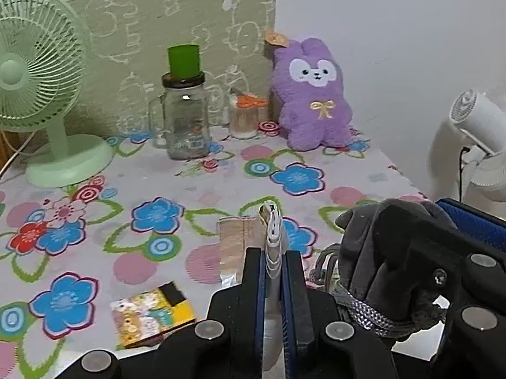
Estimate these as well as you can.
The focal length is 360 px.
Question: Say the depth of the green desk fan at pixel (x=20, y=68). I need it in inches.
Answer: 15.0in.

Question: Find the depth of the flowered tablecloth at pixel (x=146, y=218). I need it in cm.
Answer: 46.0cm.

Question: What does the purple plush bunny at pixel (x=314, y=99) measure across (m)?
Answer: 0.128m.

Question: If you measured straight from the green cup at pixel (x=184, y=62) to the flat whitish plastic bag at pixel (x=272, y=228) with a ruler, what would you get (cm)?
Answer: 47.2cm.

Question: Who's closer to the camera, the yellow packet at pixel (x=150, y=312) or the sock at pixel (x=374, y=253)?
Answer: The sock.

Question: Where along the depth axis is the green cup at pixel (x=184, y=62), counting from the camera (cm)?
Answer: 53.9cm.

